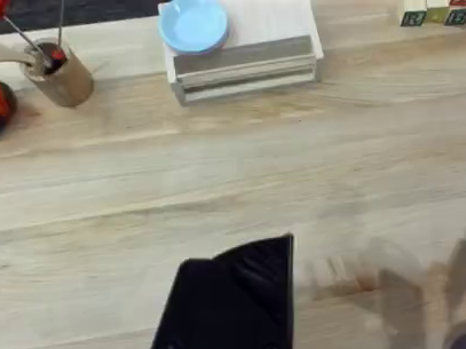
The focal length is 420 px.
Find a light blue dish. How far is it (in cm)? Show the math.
Location: (194, 23)
Edge pixels: (158, 27), (228, 27)
Apparent size = 228 - 158 = 70 px
Physical size ≈ 8.1 cm
Depth = focal length × physical size / apparent size = 420 × 8.1 / 70 = 48.6 cm
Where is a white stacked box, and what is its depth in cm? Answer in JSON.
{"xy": [242, 63], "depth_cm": 50.9}
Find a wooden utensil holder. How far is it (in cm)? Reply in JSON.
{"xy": [61, 78], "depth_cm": 48.3}
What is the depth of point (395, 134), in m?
0.53
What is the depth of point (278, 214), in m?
0.50
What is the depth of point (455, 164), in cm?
51.7
